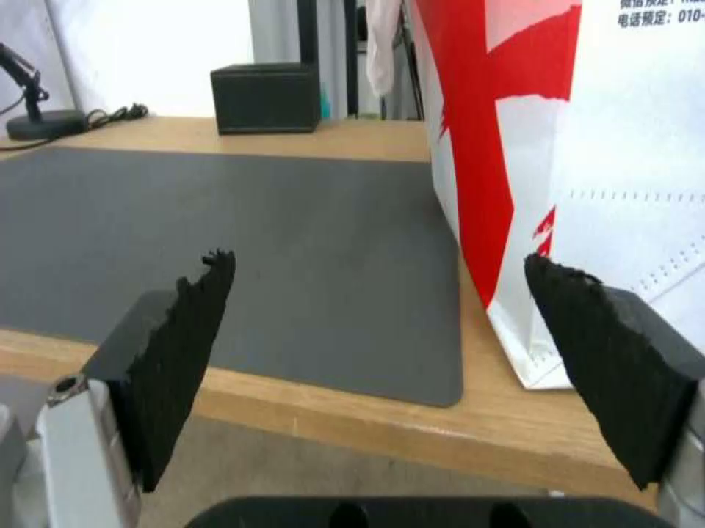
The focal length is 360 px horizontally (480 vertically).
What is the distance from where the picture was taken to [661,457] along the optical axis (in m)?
0.079

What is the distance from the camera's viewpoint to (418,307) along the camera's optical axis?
0.309m

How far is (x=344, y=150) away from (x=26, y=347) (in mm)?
478

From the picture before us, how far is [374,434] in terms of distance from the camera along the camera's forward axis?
23.8 cm

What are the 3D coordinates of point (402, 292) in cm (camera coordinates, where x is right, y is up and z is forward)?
(4.4, -2.0, 32.3)

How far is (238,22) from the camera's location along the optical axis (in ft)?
2.701

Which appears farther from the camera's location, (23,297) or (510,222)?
(23,297)

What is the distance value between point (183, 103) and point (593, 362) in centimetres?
102.8

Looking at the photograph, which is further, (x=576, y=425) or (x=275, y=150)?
(x=275, y=150)

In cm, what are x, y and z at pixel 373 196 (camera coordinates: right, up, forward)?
(2.7, 6.8, 48.1)

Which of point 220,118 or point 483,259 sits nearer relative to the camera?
point 483,259

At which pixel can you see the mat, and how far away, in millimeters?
[219,221], 438 millimeters

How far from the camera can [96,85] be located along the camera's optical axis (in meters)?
0.965

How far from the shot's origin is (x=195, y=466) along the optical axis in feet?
3.674

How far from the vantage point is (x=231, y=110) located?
731 millimetres

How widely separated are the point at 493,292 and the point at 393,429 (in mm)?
98

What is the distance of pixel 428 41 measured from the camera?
251 millimetres

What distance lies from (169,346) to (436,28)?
221 mm
